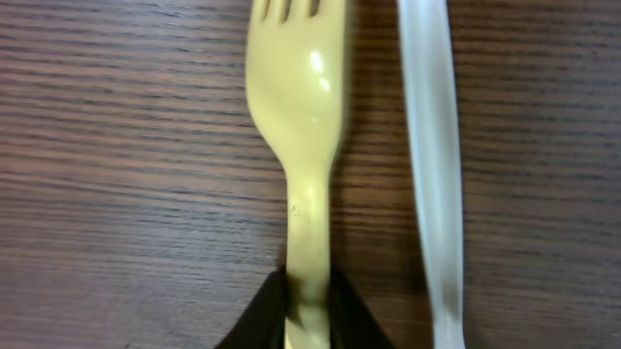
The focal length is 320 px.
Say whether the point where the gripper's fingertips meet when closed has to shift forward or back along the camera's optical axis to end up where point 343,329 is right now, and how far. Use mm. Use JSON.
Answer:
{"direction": "back", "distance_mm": 32}

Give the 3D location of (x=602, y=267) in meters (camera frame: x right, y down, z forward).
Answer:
(0.081, 0.026, 0.087)

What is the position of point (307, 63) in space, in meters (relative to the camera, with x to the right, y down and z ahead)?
(-0.001, -0.024, 0.067)

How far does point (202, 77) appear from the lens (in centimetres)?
7.8

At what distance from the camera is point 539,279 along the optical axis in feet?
0.296

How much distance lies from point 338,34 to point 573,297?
0.329 ft

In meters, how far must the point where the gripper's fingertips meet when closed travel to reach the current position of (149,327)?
0.063

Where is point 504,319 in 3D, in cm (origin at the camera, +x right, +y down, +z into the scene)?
(6.0, 4.5, 9.7)

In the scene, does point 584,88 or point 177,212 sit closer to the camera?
point 584,88

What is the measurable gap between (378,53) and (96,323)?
0.131 metres

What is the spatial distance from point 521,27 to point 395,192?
1.83 inches

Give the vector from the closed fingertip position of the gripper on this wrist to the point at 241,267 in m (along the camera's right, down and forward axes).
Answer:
(-0.021, -0.005, 0.003)

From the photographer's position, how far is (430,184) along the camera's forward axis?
3.15 inches

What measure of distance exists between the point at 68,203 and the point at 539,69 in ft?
0.434

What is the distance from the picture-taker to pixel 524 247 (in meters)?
0.087

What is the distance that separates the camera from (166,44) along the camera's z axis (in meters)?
0.076

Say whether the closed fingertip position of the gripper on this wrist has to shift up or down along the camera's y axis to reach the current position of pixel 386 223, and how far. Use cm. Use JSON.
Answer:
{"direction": "up", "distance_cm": 2.0}

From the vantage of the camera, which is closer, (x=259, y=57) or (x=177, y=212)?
(x=259, y=57)

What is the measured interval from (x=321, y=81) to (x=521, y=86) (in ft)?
0.153

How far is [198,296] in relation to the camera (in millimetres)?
104

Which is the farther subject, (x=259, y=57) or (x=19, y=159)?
(x=19, y=159)

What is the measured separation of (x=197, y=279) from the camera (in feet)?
0.333

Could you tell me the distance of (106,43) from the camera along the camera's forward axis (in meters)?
0.077

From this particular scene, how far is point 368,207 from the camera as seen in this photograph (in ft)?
0.284
